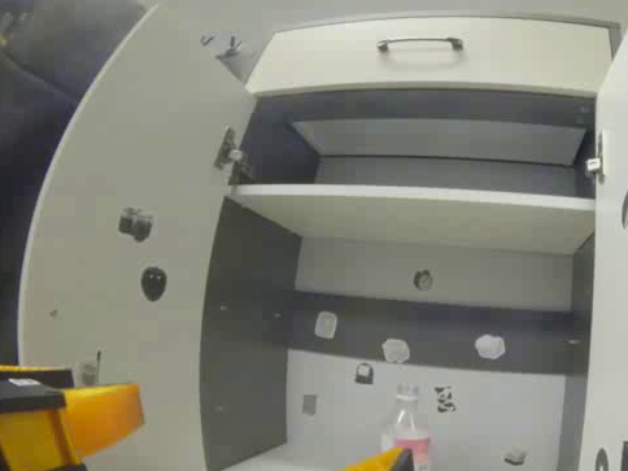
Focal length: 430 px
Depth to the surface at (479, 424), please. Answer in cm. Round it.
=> The camera is 58 centimeters from the surface at (479, 424).
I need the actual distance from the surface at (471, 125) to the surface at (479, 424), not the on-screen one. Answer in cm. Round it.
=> ~55 centimeters
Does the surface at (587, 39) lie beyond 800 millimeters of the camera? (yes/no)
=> no
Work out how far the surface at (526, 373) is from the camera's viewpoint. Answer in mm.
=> That's 569 millimeters.
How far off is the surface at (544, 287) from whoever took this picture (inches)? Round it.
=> Depth: 23 inches.
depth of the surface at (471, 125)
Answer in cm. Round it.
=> Maybe 57 centimeters.
